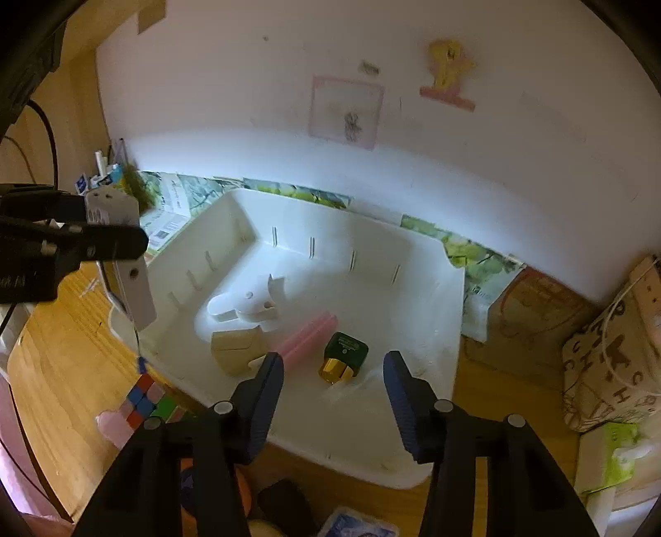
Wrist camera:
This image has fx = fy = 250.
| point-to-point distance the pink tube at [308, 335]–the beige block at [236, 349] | 7.5 centimetres |
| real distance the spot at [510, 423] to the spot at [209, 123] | 39.6 centimetres |
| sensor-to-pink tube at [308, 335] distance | 25.6 centimetres |
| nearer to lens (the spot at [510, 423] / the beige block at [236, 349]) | The spot at [510, 423] |
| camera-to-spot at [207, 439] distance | 5.9 centimetres |
